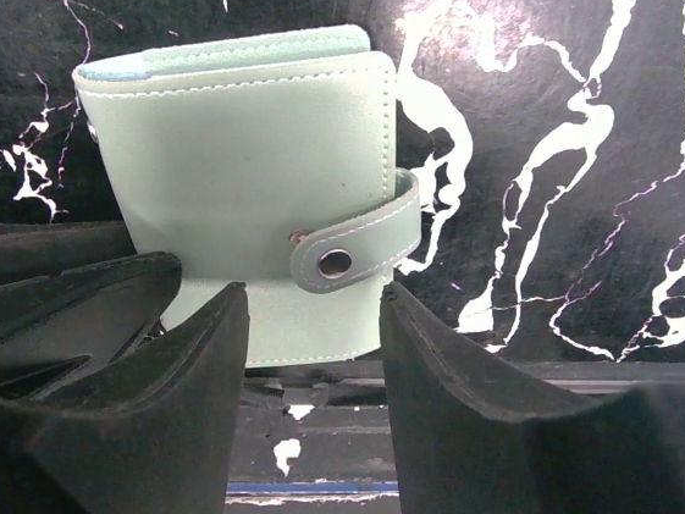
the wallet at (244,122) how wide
8 cm
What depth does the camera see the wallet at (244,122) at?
13 cm
